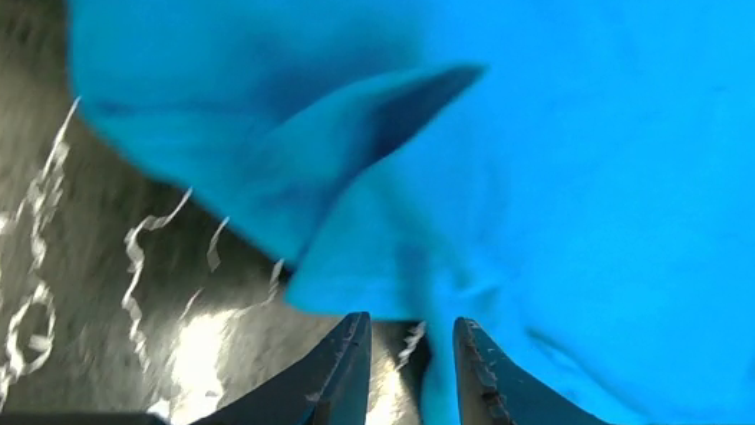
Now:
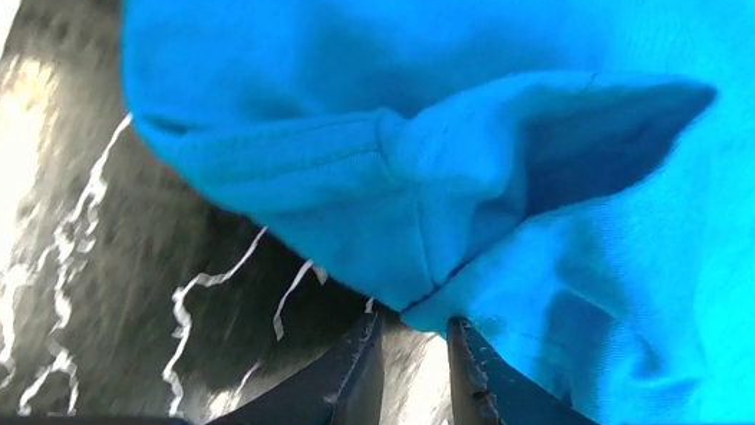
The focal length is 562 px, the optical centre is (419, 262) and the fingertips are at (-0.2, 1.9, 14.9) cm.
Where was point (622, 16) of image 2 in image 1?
[441, 8]
